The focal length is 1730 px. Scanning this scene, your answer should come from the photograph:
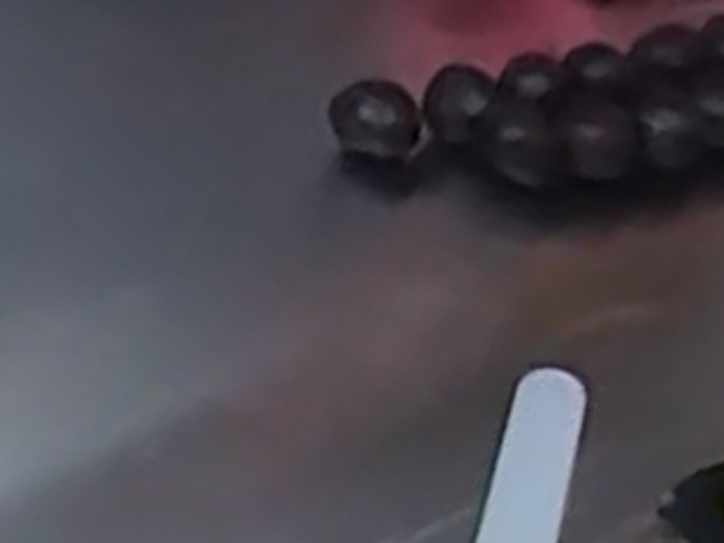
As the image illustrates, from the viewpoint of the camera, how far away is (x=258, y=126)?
0.878 metres

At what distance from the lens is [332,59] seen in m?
0.939

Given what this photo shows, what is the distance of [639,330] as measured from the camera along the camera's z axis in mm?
723

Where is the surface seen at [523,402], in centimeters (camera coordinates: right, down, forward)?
(6.0, 4.9, 64.0)

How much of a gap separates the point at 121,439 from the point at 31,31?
21.1 cm

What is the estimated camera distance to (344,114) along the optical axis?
30.85 inches

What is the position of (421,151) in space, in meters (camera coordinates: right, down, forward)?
(0.028, -0.056, 0.807)

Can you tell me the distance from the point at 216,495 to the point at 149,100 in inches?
7.94

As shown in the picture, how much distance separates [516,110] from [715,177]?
10.6 cm

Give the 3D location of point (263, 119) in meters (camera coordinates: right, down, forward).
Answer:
(-0.049, -0.077, 0.882)

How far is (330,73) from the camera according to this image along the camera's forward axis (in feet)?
3.047

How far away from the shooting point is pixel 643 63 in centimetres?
85.2

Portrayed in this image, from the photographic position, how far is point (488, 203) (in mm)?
790

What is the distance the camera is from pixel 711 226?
79.3cm

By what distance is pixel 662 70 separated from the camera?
0.850 m
